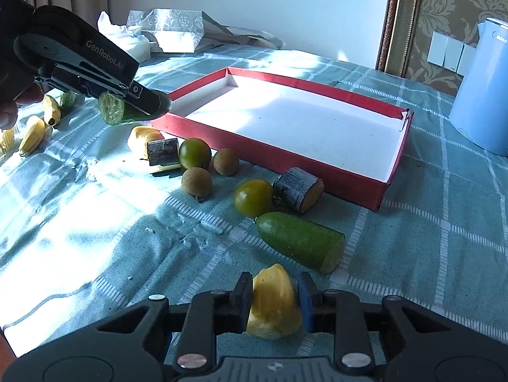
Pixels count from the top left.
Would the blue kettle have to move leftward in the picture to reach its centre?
yes
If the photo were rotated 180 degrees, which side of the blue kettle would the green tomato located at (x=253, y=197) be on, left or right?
right
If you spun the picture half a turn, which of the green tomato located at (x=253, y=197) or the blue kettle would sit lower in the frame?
the blue kettle
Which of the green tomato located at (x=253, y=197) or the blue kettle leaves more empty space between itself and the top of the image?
the green tomato
